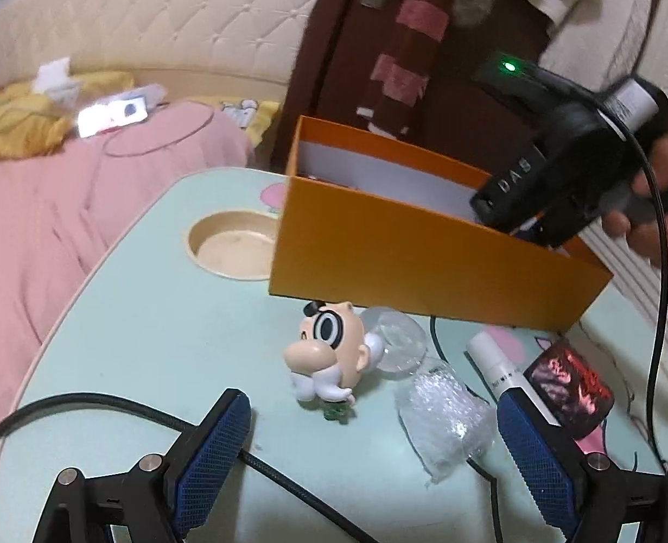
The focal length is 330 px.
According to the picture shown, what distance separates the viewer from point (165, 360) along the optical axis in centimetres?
12.6

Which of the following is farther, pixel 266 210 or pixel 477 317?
pixel 266 210

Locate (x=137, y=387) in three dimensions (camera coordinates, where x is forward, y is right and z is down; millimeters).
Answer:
(111, -81, 44)

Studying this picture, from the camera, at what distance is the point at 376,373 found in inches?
5.92

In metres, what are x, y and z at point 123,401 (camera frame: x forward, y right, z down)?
(0.102, -0.082, 0.047)

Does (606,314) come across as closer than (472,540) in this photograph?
No

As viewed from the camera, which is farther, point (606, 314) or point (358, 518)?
point (606, 314)

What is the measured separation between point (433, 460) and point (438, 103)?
0.750 metres

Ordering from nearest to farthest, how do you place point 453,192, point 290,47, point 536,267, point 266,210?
point 536,267
point 266,210
point 453,192
point 290,47

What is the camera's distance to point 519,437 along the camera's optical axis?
8.0 centimetres

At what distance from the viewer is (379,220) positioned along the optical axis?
14.8 cm

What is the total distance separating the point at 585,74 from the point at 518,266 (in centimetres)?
70.7

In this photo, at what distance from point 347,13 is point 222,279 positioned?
69.9 centimetres

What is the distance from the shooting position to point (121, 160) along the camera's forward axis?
1.416 feet

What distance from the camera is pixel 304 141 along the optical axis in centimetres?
23.7

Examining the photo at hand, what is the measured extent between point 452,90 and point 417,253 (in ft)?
2.199

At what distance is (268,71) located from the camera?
654mm

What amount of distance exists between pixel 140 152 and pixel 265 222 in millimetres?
383

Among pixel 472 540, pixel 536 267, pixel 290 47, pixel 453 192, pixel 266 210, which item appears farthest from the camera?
pixel 290 47

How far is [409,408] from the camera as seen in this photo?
4.82 inches

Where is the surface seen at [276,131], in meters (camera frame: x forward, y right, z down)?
(0.732, -0.141, -0.330)

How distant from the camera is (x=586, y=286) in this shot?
186 millimetres

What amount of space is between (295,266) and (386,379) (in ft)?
0.229
